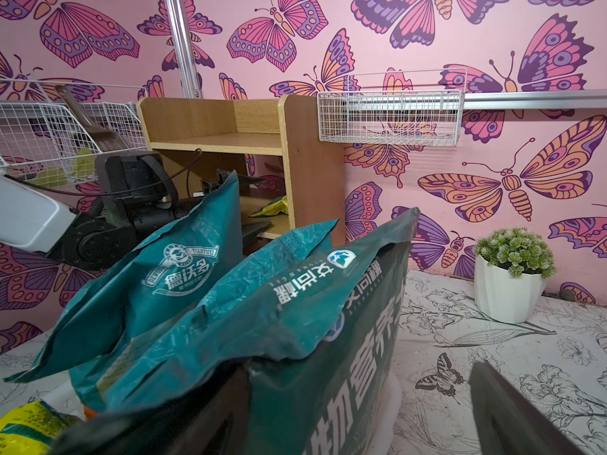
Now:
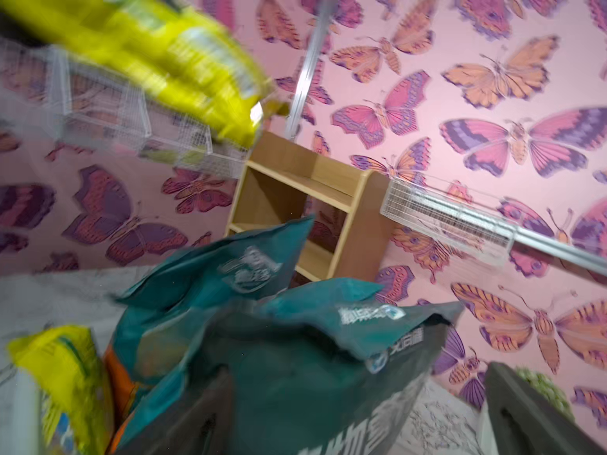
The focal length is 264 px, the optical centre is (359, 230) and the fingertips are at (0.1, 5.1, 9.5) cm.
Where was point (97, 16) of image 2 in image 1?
out of view
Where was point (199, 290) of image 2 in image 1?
[134, 315]
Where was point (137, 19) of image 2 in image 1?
out of view
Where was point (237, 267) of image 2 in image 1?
[163, 273]
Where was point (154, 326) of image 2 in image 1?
[104, 371]
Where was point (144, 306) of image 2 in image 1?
[76, 363]
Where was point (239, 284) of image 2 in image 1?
[176, 289]
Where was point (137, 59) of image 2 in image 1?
out of view
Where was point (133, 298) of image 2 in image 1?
[49, 364]
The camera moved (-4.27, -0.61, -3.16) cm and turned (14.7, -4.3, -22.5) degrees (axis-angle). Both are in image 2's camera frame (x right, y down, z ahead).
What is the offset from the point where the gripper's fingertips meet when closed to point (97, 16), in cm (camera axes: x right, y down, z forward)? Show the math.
Same point in image 1: out of view, so can't triangulate
Depth by eye ≈ 11.1 cm
Right of the camera ≈ -11.0 cm
Down from the camera ≈ -8.4 cm
Offset = (right, down, depth) - fingertips = (-11.0, -8.4, 11.1) - (0.1, 5.1, 9.5) = (-11.1, -13.5, 1.6) cm
Is that point where the fingertips would close? no
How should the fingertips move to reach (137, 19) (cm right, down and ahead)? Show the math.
Same point in image 1: out of view, so can't triangulate
Depth by eye ≈ 11.4 cm
Right of the camera ≈ -9.6 cm
Down from the camera ≈ -8.5 cm
Offset = (right, down, depth) - fingertips = (-9.6, -8.5, 11.4) - (0.1, 5.1, 9.5) = (-9.7, -13.6, 1.9) cm
Is that point where the fingertips would close? no
